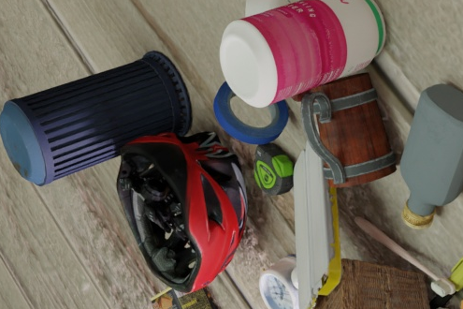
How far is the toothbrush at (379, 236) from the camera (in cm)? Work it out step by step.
Edges: (359, 216), (450, 295)
Actual size parallel to the image plane ≈ 14.0 cm
Size in pixels = √((450 − 359)² + (295 − 216)²) = 121 px
Focal length ≈ 860 px
Depth = focal length × actual size / size in pixels = 860 × 14.0 / 121 = 99.5 cm
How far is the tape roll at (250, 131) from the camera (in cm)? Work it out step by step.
Edges: (213, 103), (285, 126)
Actual size parallel to the image plane ≈ 9.5 cm
Size in pixels = √((285 − 213)² + (126 − 103)²) = 76 px
Depth = focal length × actual size / size in pixels = 860 × 9.5 / 76 = 107.5 cm
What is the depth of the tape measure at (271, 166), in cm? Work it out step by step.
Edges: (273, 142), (273, 195)
Actual size parallel to the image plane ≈ 7.0 cm
Size in pixels = 195 − 142 = 53 px
Depth = focal length × actual size / size in pixels = 860 × 7.0 / 53 = 113.6 cm
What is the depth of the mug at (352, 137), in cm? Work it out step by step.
Edges: (331, 82), (364, 184)
Actual size parallel to the image plane ≈ 11.7 cm
Size in pixels = √((364 − 331)² + (184 − 82)²) = 107 px
Depth = focal length × actual size / size in pixels = 860 × 11.7 / 107 = 94.0 cm
